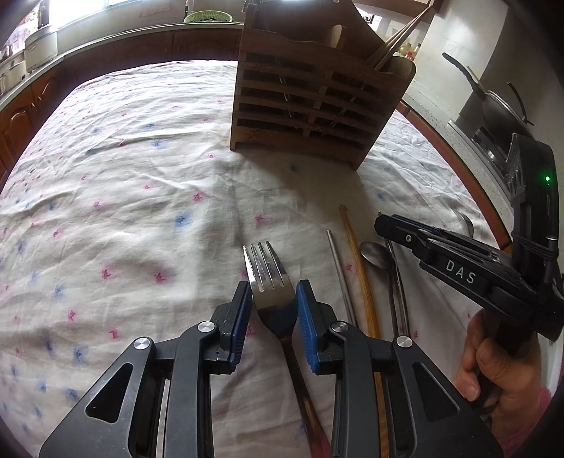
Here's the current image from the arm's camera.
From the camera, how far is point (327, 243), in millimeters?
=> 161 millimeters
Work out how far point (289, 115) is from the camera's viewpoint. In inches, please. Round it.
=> 7 inches
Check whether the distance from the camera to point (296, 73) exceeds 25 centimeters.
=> no
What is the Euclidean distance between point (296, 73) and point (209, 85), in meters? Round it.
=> 0.21 meters
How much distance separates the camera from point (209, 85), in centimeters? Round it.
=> 28 centimeters
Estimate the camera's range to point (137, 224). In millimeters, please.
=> 134 millimeters
